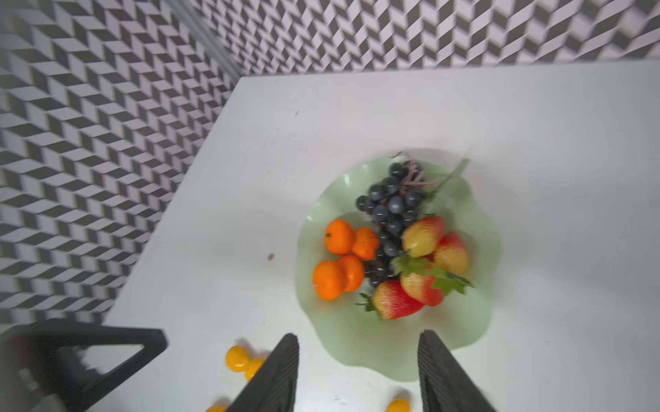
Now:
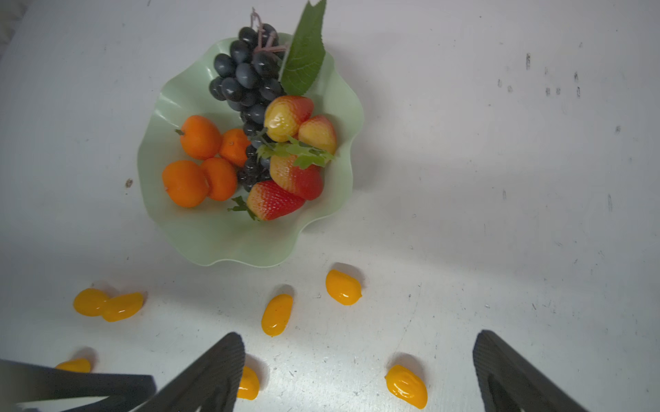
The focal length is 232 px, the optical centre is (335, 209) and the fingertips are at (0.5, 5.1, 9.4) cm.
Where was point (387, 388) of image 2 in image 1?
out of view
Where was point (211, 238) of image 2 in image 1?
[345, 334]
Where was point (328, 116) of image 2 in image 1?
[460, 234]
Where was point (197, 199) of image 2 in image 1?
[336, 295]
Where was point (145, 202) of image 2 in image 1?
[296, 292]
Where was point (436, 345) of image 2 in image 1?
out of view
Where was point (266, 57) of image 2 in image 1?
[418, 194]
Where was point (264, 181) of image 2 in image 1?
[391, 282]
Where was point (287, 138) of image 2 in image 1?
[423, 256]
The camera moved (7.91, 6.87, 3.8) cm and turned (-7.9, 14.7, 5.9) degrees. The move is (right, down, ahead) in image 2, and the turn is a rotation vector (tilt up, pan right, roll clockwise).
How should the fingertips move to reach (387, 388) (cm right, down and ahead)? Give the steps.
Same point in image 1: out of view, so can't triangulate
Depth ≈ 21.2 cm
Right of the camera ≈ 4.7 cm
Down from the camera ≈ 15.3 cm
Offset = (right, down, depth) − fingertips = (4.7, 15.3, 21.2) − (0.5, 5.1, 9.4) = (4.2, 10.2, 11.8) cm
Between the fingers? no
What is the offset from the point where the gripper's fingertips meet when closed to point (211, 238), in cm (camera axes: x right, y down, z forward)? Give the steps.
Same point in image 1: (345, 334)
Lens distortion: small
Without the rotation = (345, 334) rotated by (7.9, -14.7, -5.9) degrees = (297, 298)
Parallax in x = 297 − 211 = 86 px
Pixels from centre = 297 − 335 = -38 px
Depth = (focal length × move right − pixels from centre × move ahead) / parallax = (232 × 7.91 − (-38) × 3.8) / 86 = (1835.12 − (-144.4)) / 86 = 1979.52 / 86 = 23.0 cm
Right of the camera ≈ -12.4 cm
Down from the camera ≈ 2.7 cm
Offset = (right, down, depth) − fingertips = (-12.4, 2.7, 23.0) − (0.5, 5.1, 9.4) = (-12.9, -2.4, 13.6) cm
Between the fingers? no
